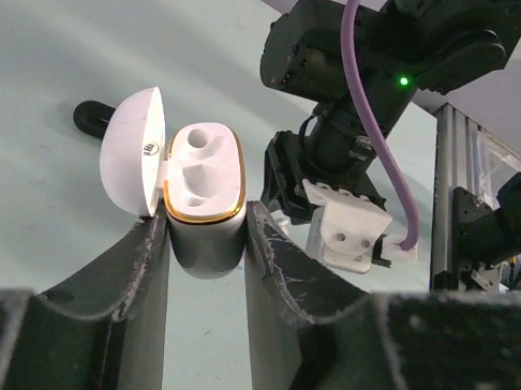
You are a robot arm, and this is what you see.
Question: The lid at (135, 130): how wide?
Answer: 1.8cm

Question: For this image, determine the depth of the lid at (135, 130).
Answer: 12.6cm

